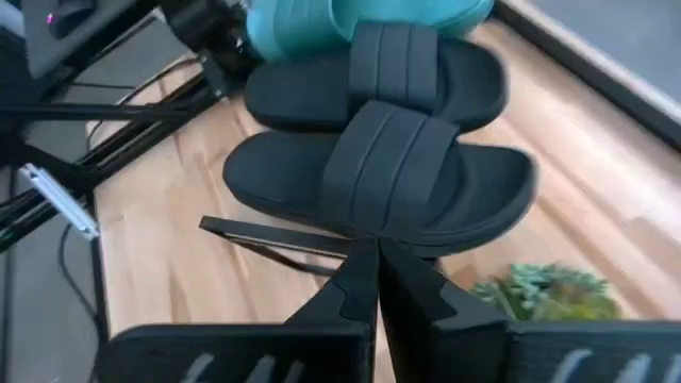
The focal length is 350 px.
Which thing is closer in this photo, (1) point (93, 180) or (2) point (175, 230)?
(2) point (175, 230)

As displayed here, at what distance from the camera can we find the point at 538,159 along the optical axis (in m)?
0.403

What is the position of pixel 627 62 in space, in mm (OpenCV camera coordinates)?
(332, -153, 405)

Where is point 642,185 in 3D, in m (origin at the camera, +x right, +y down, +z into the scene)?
(0.309, -0.006, 0.358)

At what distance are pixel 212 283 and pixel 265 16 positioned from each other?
350 mm

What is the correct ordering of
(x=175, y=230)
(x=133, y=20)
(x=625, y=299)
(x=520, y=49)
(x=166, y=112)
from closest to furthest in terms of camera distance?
(x=625, y=299) < (x=520, y=49) < (x=175, y=230) < (x=166, y=112) < (x=133, y=20)

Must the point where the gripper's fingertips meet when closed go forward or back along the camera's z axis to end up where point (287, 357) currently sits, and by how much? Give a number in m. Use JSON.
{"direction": "back", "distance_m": 0.074}

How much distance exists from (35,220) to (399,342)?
32.68 inches

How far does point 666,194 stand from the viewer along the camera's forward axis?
0.348 m

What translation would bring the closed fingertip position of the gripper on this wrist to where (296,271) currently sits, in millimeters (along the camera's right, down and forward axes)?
(-76, 85, 338)

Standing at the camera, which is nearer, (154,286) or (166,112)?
(154,286)

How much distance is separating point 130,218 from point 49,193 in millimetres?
138

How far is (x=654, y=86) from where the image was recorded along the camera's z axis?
383 mm

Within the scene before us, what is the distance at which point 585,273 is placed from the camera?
0.340 metres

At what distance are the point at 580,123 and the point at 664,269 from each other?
17.5 cm

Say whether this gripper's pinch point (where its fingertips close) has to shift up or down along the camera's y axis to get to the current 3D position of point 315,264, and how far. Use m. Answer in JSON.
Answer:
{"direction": "down", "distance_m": 0.075}

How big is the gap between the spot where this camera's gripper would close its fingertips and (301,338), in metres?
0.076

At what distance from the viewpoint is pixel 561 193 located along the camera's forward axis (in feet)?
1.249

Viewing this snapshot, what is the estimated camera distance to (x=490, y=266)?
1.231 ft

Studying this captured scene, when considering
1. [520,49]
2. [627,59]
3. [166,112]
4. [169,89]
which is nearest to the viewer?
[627,59]

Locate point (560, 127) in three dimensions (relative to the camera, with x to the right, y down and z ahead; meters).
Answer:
(0.255, -0.077, 0.409)

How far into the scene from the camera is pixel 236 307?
454 mm

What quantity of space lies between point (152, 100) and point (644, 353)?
2.651ft

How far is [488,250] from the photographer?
1.253ft

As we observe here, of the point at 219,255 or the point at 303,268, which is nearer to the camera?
the point at 303,268

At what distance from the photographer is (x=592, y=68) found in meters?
0.409

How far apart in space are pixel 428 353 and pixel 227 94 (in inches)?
24.62
